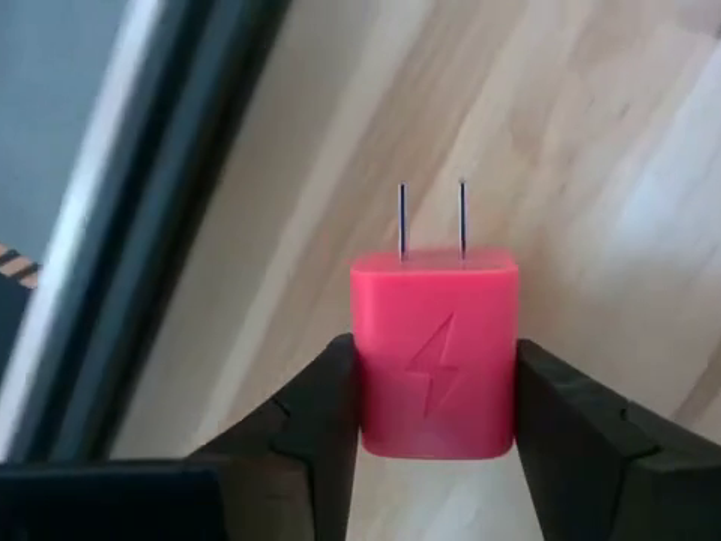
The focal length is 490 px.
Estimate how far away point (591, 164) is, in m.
0.117
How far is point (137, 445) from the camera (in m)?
0.152
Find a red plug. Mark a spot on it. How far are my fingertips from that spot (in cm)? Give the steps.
Where the fingertips would meet: at (435, 360), depth ≈ 11.0 cm
Red plug: at (434, 353), depth ≈ 9.1 cm
Ahead = object depth − fingertip depth = 9.1 − 11.0 = -1.9 cm
Right of the fingertips ≈ -0.2 cm
Down from the fingertips ≈ -0.4 cm
Straight-line distance = √(ahead² + right² + down²) = √((-1.9)² + (-0.2)² + (-0.4)²) = 2.0 cm
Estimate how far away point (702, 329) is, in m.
0.119
